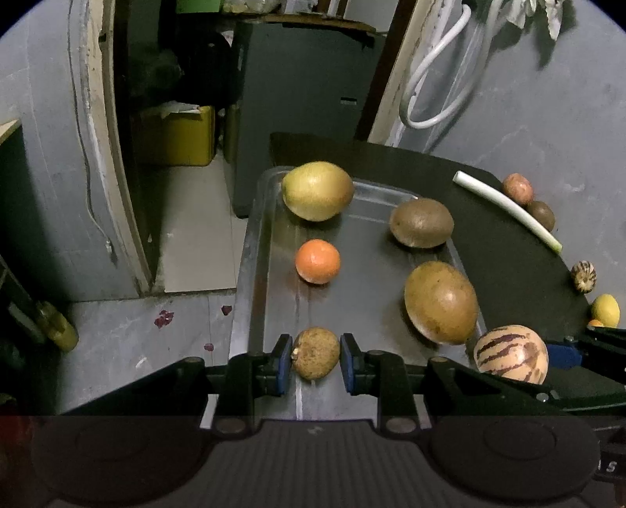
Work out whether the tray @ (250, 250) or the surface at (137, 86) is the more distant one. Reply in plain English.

The surface at (137, 86).

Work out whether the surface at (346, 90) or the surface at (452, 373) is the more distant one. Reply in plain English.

The surface at (346, 90).

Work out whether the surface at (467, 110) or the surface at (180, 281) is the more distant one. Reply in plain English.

The surface at (180, 281).

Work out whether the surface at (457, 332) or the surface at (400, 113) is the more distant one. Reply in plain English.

The surface at (400, 113).

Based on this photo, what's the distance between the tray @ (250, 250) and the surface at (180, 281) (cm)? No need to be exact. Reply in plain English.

96 centimetres or so.

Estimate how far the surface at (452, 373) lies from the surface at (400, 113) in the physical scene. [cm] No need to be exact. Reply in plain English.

The distance is about 60 centimetres.

